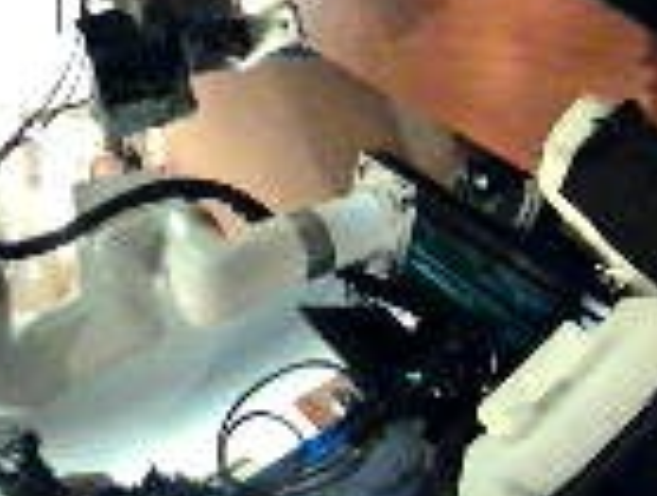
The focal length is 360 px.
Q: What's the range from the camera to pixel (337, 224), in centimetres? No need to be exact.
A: ~50 cm
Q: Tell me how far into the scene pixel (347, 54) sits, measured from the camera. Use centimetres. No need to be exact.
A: ~46 cm
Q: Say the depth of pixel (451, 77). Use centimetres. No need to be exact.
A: ~33 cm
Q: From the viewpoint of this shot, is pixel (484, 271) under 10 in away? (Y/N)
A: N
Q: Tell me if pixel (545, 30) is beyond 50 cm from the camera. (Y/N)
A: N
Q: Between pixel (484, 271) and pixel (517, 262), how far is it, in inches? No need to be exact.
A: ~2 in
